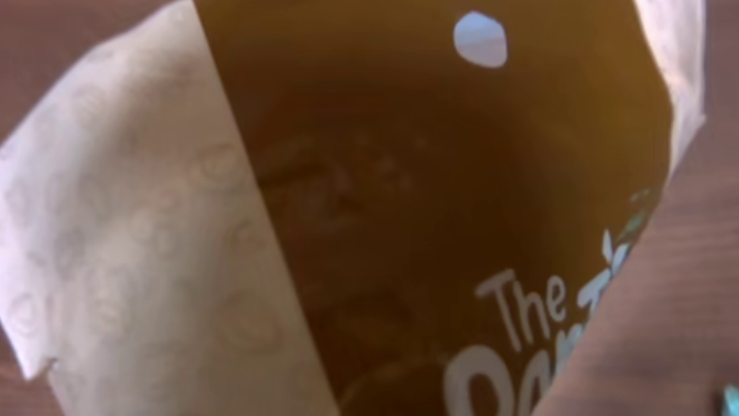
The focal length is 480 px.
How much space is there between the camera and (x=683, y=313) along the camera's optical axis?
26.9cm

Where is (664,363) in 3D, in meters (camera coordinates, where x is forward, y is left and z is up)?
(0.271, -0.175, -0.092)

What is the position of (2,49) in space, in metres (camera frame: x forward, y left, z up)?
(0.285, 0.213, 0.092)

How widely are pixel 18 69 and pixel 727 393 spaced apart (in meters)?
0.44

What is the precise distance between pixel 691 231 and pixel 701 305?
0.04m

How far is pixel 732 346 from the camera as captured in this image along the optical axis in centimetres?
26.8

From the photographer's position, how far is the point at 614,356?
0.895 feet

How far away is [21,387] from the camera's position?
0.29 meters

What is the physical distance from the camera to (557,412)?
0.28m

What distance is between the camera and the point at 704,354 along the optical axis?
0.884 ft

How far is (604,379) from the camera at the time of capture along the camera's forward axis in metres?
0.27

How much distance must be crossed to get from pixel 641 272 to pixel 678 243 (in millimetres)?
27

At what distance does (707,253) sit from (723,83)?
0.10m

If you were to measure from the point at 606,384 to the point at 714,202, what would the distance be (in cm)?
12.3

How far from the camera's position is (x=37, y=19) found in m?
0.28

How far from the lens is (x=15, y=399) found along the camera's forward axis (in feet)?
0.97

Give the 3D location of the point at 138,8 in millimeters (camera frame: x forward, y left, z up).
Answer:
(279, 132, 114)
